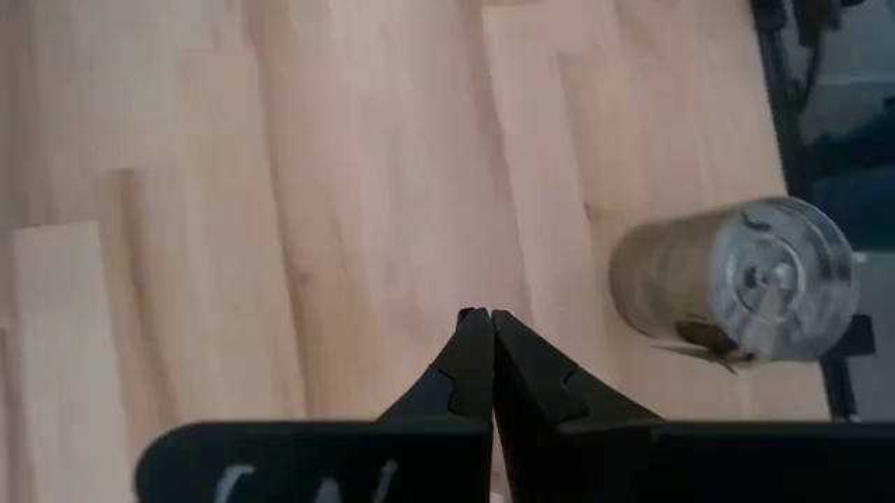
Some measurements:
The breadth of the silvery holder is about 72 mm.
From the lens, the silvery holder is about 207 mm away.
